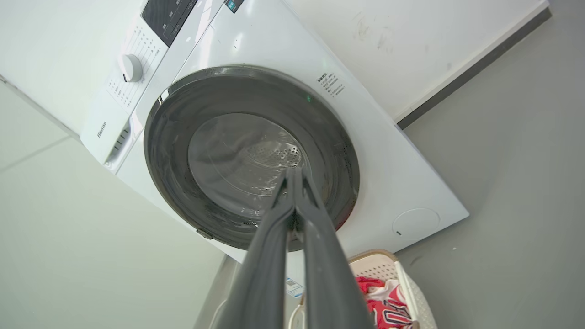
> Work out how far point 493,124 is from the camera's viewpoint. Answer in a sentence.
The camera is separated from point 493,124 by 69 centimeters.
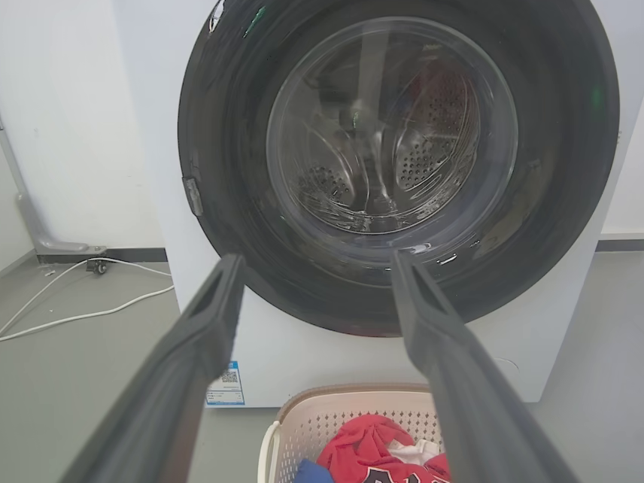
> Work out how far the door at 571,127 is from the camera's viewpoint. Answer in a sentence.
The camera is separated from the door at 571,127 by 39 centimeters.
